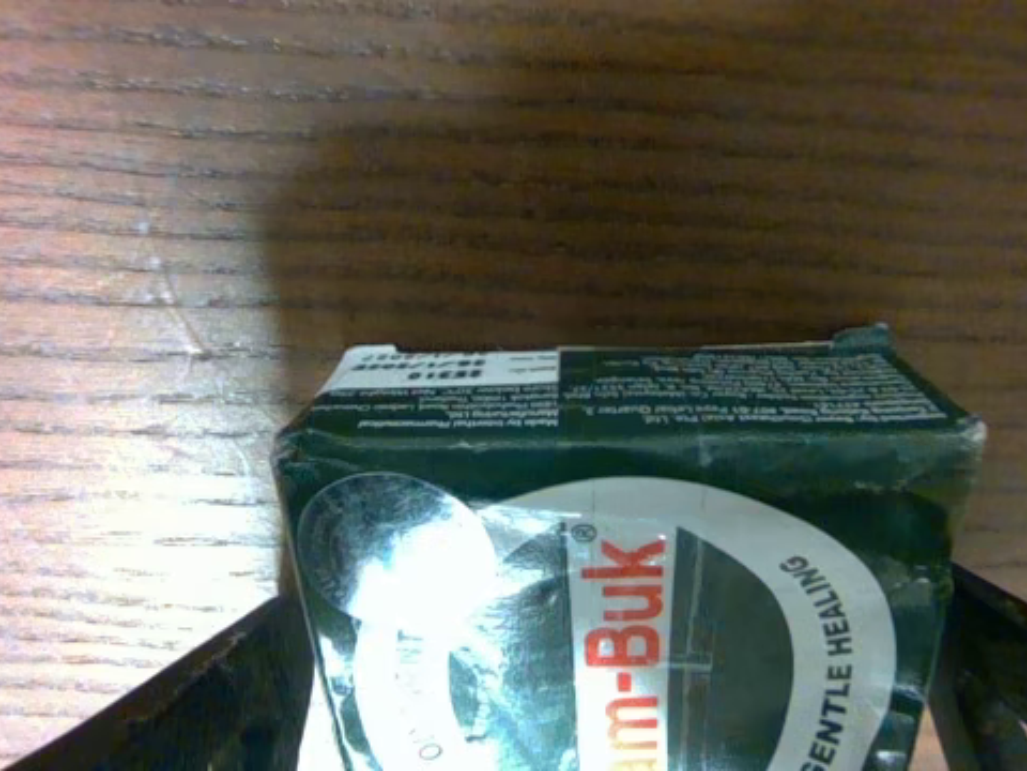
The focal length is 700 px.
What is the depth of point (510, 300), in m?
0.078
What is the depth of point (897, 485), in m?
0.060
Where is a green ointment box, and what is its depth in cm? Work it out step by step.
Position in the image: (623, 534)
Edges: (299, 565), (951, 546)
Apparent size = √((951 - 299)² + (565 - 546)²) = 652 px
True size ≈ 5.9 cm
Depth = focal length × true size / apparent size = 700 × 5.9 / 652 = 6.3 cm
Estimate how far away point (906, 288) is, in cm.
7.8
